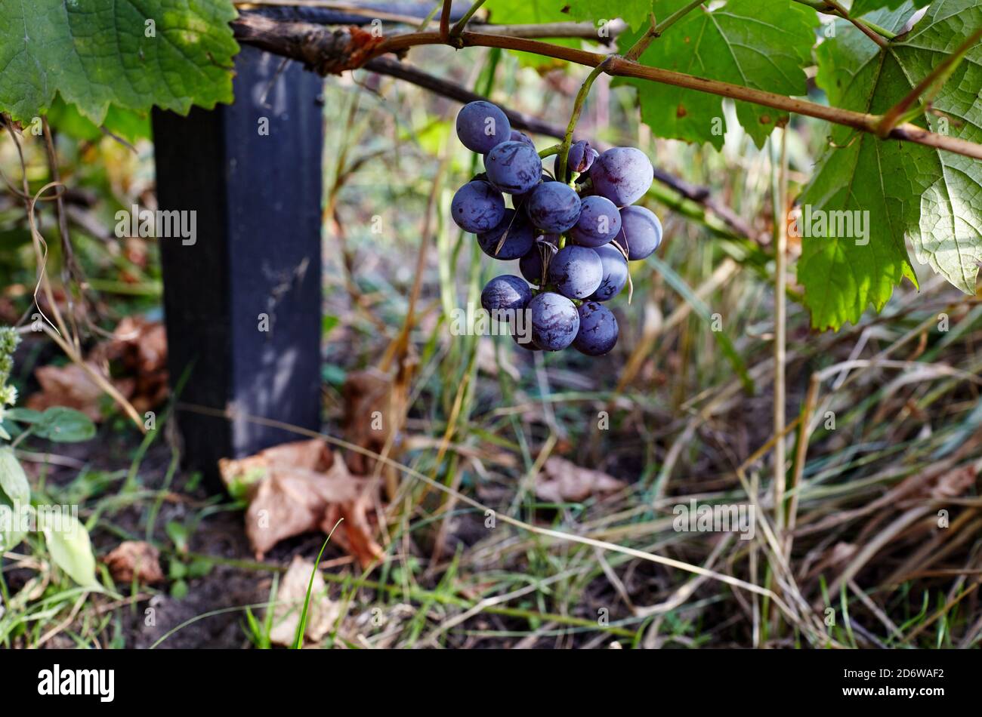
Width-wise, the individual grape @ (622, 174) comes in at 1.9 cm.
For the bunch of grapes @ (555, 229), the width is 6.1 cm.
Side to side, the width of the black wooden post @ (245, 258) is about 7.4 cm.
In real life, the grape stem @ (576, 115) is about 3.9 cm long.
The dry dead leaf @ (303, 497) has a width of 6.4 cm.
